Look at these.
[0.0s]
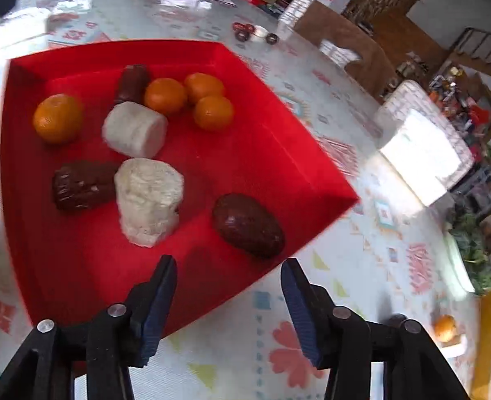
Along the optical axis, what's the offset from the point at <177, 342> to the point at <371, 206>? 160 millimetres
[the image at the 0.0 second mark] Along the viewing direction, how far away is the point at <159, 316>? 80 millimetres
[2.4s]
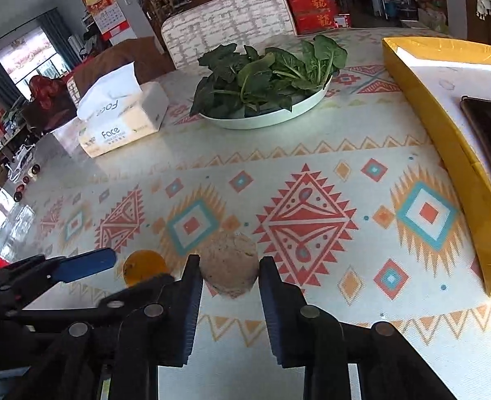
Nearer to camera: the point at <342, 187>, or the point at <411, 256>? the point at <411, 256>
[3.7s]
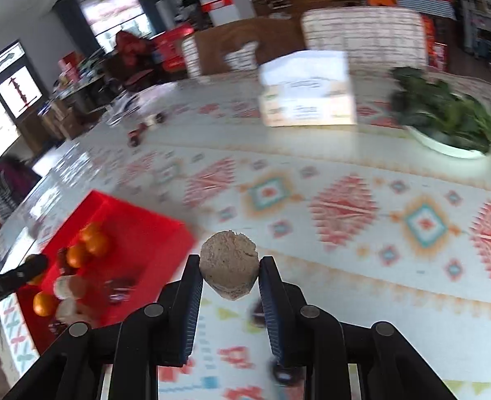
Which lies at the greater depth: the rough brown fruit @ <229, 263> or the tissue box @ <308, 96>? the tissue box
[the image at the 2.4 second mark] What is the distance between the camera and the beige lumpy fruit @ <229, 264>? 110 millimetres
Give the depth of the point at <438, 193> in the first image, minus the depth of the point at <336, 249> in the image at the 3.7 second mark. 120 millimetres
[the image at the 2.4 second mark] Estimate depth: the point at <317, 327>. 71 millimetres
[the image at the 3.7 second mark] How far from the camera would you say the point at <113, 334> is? 65 millimetres
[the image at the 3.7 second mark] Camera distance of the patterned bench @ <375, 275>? 196 millimetres
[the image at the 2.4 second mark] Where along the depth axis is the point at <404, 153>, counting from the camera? 182 millimetres
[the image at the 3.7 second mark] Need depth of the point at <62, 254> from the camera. 292 millimetres
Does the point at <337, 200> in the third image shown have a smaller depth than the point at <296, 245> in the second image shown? no
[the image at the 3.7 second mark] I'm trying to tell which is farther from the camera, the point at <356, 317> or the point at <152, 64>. the point at <152, 64>
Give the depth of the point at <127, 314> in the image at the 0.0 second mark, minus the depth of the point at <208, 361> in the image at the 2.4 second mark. -63 millimetres
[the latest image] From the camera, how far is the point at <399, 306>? 168 millimetres
